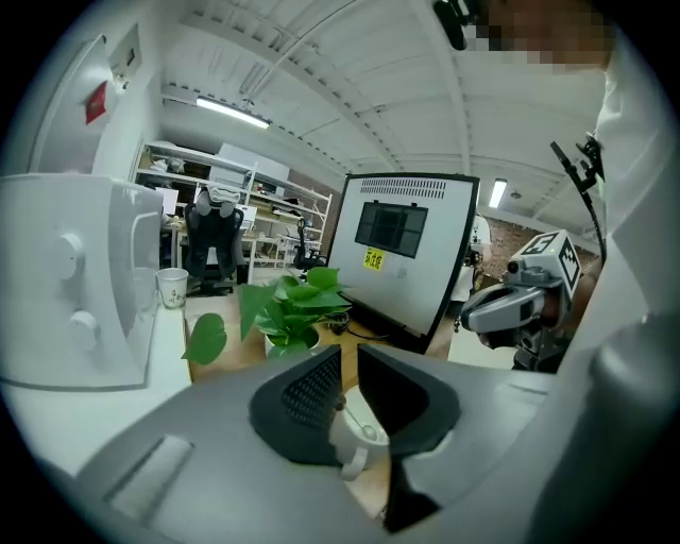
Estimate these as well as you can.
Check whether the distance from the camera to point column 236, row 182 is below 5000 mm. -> yes
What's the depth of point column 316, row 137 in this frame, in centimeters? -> about 264.2 cm
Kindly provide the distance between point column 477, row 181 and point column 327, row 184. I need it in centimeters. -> about 441.1 cm
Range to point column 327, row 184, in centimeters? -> about 405.6 cm
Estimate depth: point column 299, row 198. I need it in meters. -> about 3.635 m
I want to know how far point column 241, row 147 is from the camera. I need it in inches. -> about 105.3 in
